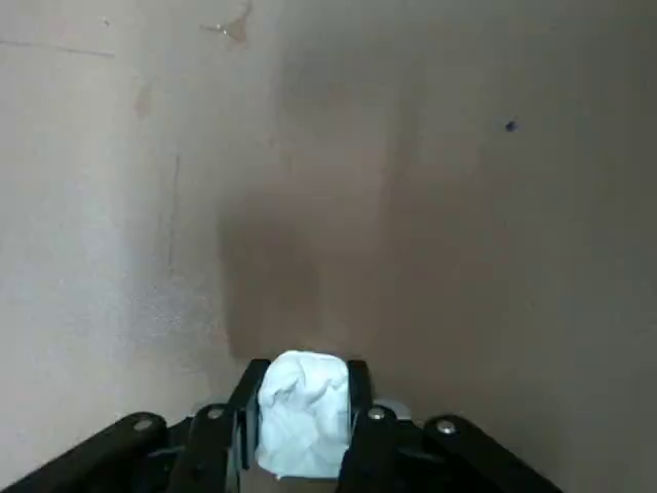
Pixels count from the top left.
Of the two, the point at column 339, row 165 and the point at column 224, row 420, the one nearest the camera is the point at column 224, row 420.
From where the picture was taken, the point at column 188, row 86 is about 5 in away.
The clay sample located at column 301, row 409 has a depth from the camera of 5 in.
In this photo, of the point at column 464, row 27 and the point at column 416, row 346, the more distant one is the point at column 416, row 346.
The depth of the point at column 499, row 271 is 6 in.
As far as I can tell, the point at column 191, row 185 is 5 in from the camera.
Taking depth into account, the clay sample located at column 301, row 409 and the point at column 188, row 86 are 5 in apart.
